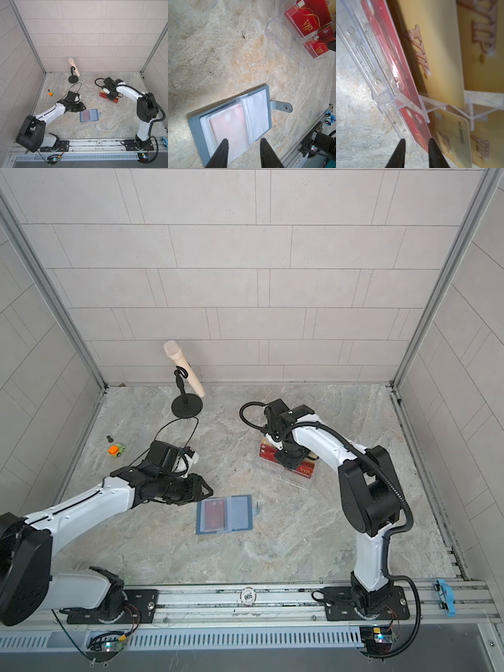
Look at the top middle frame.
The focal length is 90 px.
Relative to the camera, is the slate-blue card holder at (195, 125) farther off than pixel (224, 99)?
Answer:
no
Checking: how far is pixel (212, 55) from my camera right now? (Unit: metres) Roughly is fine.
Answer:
~0.13 m
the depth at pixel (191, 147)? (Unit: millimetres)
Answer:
~123 mm
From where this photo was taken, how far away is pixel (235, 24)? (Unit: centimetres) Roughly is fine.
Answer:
~15 cm
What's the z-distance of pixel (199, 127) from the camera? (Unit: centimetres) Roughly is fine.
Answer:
~12 cm
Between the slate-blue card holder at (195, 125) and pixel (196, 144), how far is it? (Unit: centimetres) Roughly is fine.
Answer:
~3 cm
